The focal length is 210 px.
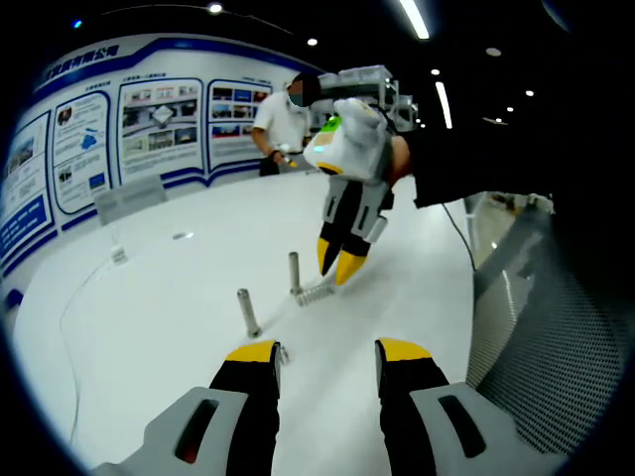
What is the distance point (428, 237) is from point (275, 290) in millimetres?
361

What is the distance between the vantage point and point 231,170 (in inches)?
86.03

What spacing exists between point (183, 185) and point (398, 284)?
7.361ft

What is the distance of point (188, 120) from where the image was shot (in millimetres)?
1524

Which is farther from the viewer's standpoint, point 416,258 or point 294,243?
point 294,243

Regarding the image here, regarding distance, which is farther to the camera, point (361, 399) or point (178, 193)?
point (178, 193)

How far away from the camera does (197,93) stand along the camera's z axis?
1465 mm

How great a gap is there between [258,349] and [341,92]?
10.250 feet

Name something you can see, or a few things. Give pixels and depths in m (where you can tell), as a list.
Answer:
- mesh chair (556, 328)
- person (283, 123): 1.340 m

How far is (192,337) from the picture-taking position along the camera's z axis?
0.187 m

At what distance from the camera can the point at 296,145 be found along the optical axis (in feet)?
4.811

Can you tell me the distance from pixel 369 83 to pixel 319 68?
1.441 m

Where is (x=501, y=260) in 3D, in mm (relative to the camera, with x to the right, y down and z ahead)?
(286, 27, 247)

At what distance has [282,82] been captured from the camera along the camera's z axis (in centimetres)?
224.0

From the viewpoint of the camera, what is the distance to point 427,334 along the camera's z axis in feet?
0.664

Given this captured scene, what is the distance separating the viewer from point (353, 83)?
6.520ft

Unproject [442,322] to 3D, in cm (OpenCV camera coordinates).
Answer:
(14.6, 9.7, 21.6)

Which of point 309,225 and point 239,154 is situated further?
point 239,154
